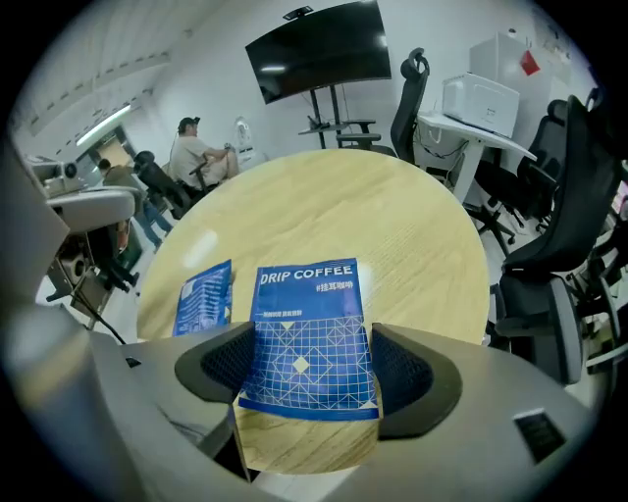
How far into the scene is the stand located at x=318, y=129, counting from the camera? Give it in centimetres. It's about 139.4 cm away.
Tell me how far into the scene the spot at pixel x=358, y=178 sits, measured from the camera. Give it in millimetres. That's 277 mm.
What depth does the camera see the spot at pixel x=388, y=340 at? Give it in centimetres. The camera is 6.1 cm from the spot at pixel x=388, y=340.
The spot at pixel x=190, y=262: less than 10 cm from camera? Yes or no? No
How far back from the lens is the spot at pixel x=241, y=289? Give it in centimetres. I'd estimate 17.7 cm.
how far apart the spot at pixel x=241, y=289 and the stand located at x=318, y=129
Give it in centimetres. It comes to 191.0 cm.
